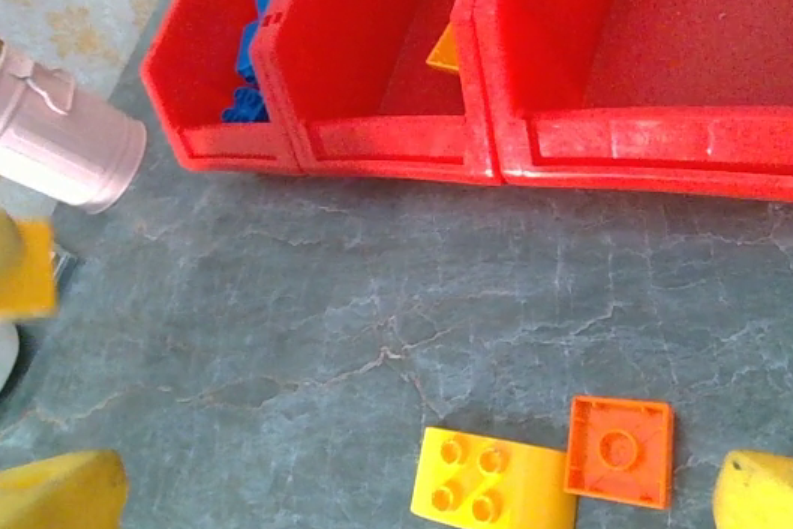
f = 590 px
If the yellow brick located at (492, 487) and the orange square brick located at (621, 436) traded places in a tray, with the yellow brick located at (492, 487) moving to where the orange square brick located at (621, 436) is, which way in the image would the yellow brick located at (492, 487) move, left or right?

Right

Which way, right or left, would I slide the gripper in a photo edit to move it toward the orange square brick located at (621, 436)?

Right

